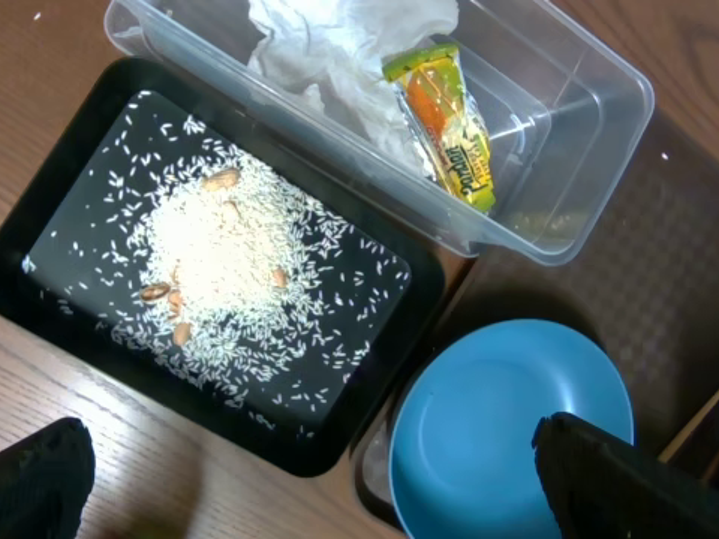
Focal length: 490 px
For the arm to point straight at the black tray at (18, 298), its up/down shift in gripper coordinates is 9.1 cm down.
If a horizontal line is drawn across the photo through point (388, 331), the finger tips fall below it.
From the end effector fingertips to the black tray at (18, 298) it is 30.9 cm.
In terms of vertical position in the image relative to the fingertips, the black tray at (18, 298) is further up.
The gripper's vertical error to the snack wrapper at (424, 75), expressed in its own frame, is 4.6 cm up.
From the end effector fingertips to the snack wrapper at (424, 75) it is 29.7 cm.
